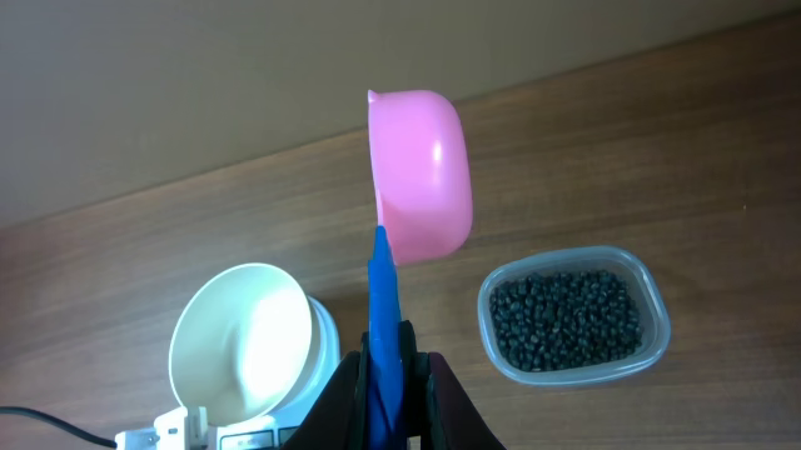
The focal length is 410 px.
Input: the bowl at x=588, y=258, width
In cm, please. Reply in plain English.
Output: The width of the bowl at x=588, y=258 is 16.2cm.
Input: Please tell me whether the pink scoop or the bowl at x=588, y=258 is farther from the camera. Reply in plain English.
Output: When the pink scoop and the bowl at x=588, y=258 are compared by camera distance, the farther is the bowl.
